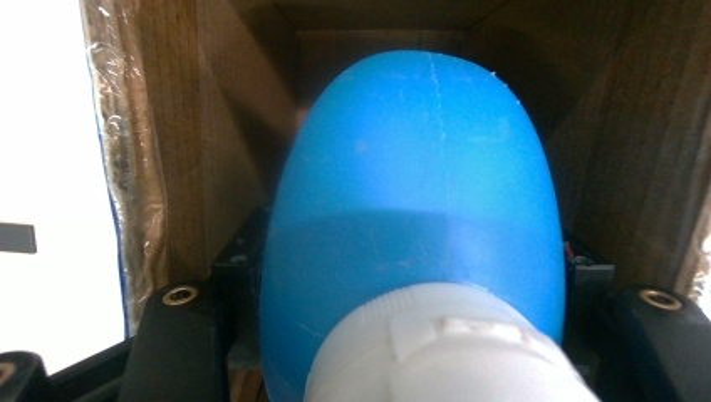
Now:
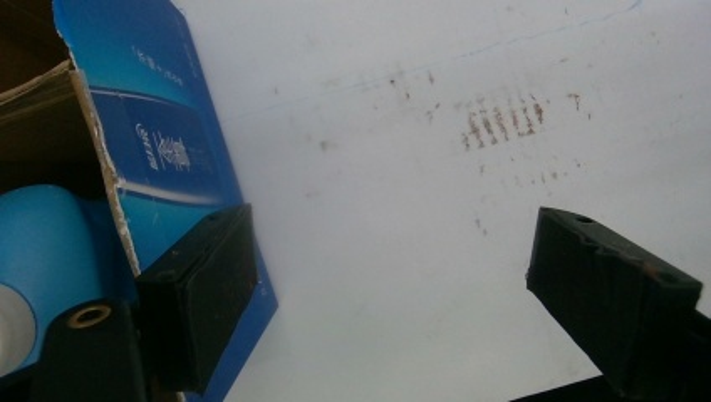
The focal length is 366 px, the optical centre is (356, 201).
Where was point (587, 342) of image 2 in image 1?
on the gripper
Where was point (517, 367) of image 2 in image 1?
out of view
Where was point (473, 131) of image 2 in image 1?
out of view
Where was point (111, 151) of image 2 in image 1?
moved
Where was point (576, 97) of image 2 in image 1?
out of view
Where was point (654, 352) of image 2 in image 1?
on the gripper
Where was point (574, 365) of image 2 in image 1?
out of view
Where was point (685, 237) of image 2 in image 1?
out of view
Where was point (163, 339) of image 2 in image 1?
on the gripper
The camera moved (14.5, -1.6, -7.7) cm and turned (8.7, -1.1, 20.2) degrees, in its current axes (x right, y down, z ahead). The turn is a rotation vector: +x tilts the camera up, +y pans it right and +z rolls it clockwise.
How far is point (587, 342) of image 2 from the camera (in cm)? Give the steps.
Same point in image 1: it moves with the camera, so can't triangulate
Depth by eye ~ 8.0 cm
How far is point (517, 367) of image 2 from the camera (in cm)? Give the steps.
Same point in image 1: out of view, so can't triangulate
Depth by eye ~ 31.8 cm
